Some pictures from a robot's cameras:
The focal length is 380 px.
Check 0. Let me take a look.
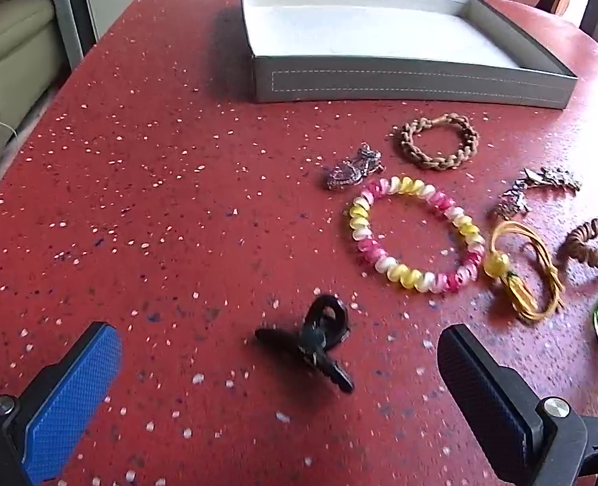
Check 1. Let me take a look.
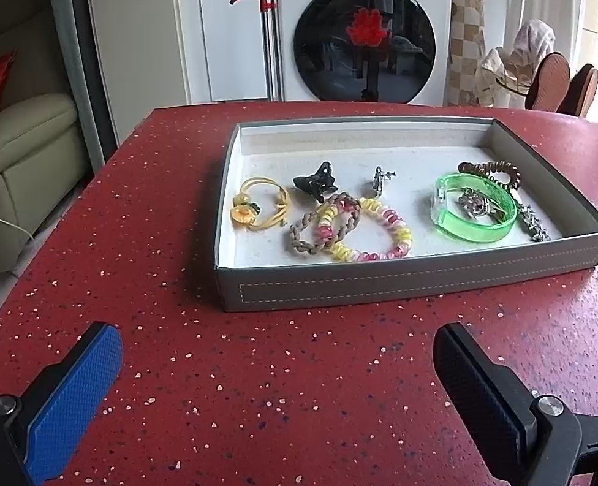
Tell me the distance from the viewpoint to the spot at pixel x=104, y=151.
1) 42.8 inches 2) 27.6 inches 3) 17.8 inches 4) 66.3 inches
1) 42.8 inches
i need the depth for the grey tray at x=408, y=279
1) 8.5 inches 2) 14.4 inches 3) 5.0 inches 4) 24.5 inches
1) 8.5 inches
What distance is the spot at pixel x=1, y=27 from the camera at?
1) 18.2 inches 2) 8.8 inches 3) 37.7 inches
3) 37.7 inches
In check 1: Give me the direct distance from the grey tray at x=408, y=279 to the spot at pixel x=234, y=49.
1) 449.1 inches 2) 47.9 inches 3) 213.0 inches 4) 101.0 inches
2) 47.9 inches
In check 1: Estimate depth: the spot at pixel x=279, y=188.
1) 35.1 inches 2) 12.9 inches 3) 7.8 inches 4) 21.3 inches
2) 12.9 inches
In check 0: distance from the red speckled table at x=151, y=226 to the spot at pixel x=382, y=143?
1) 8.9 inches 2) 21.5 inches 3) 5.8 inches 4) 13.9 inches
3) 5.8 inches
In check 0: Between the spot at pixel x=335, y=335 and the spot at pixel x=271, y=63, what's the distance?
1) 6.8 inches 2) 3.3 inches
1) 6.8 inches
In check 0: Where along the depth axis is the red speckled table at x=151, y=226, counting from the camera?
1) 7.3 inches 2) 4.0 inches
1) 7.3 inches
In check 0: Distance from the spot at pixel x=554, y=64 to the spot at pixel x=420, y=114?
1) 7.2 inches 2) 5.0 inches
1) 7.2 inches
